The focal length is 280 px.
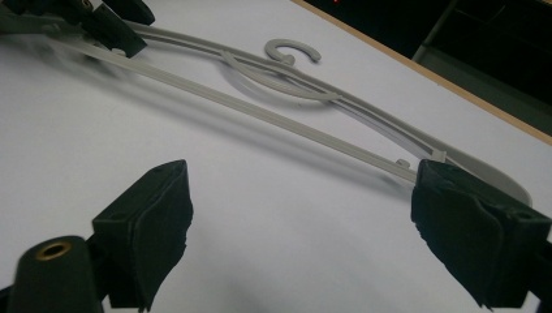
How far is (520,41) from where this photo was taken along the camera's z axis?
1295 mm

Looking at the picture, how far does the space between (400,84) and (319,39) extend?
121 mm

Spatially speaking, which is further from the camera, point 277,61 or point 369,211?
point 277,61

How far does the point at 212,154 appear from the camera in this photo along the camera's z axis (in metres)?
0.191

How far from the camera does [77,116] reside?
18.1 cm

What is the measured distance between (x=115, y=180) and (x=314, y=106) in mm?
177

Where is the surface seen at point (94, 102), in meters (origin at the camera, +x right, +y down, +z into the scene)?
(-0.125, -0.037, 0.193)

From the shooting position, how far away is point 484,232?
0.066 m

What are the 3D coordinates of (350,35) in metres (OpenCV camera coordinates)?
(0.114, -0.182, 0.427)

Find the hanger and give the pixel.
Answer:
(280, 114)

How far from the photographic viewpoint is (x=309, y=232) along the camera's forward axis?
169 millimetres

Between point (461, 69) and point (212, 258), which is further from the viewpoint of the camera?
point (461, 69)

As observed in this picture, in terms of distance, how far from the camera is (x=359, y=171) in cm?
22.0

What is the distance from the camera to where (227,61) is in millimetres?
268

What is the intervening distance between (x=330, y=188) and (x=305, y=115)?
0.263 feet

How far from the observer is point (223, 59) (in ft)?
0.914

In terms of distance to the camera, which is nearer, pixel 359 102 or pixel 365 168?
pixel 365 168

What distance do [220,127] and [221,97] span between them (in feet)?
0.097
